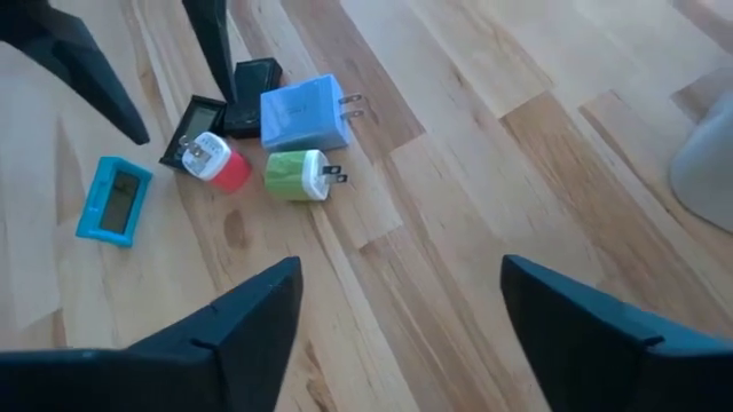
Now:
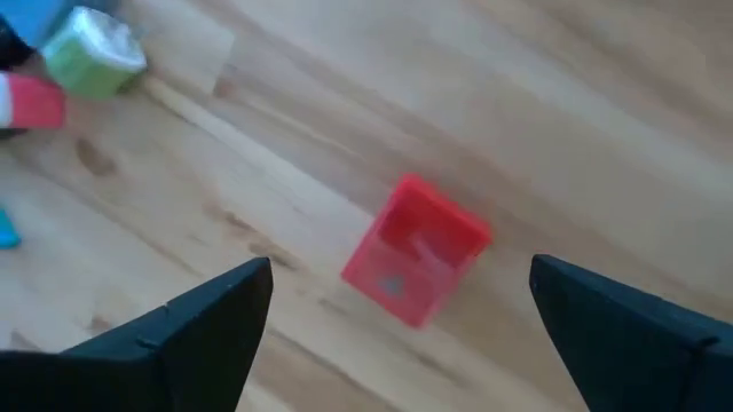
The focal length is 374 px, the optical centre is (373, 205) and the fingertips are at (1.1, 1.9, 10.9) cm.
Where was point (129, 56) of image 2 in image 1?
[320, 190]
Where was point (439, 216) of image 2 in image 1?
out of view
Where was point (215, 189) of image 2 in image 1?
[312, 317]
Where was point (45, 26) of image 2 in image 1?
[284, 141]
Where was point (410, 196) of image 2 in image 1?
out of view
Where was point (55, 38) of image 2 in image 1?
[287, 154]
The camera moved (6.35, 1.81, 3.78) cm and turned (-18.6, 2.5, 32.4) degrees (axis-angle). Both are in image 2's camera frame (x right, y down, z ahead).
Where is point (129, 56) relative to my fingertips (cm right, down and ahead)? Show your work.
In image 1: (320, 190)
Lens distortion: small
Corrected for the turn = (320, 190) rotated by (18.6, -2.5, -32.4) degrees = (266, 107)
Disparity in x = 266 - 129 = 137 px
Pixels from centre = 266 - 373 = -107 px
Depth = (focal length * move right - pixels from centre * move ahead) / disparity = (374 * 6.35 - (-107) * 3.78) / 137 = (2374.9 - (-404.46)) / 137 = 2779.36 / 137 = 20.3 cm
Right of the camera ~ -13.5 cm
Down from the camera ~ -8.2 cm
From the fingertips = (right, down, depth) - fingertips = (-13.5, -8.2, 20.3) - (1.1, 1.9, 10.9) = (-14.6, -10.1, 9.4) cm
If I closed now, would that point be between the fingertips? no
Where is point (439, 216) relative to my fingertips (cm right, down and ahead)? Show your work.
In image 1: out of view, so can't triangulate
Depth ~ 15.7 cm
Right of the camera = (x - centre x) * depth / focal length = (439 - 373) * 15.7 / 374 = 2.8 cm
Down from the camera = (y - centre y) * depth / focal length = (216 - 205) * 15.7 / 374 = 0.5 cm
From the fingertips = (right, down, depth) - fingertips = (2.8, 0.5, 15.7) - (1.1, 1.9, 10.9) = (1.7, -1.4, 4.8) cm
If I closed now, would that point be between the fingertips? no
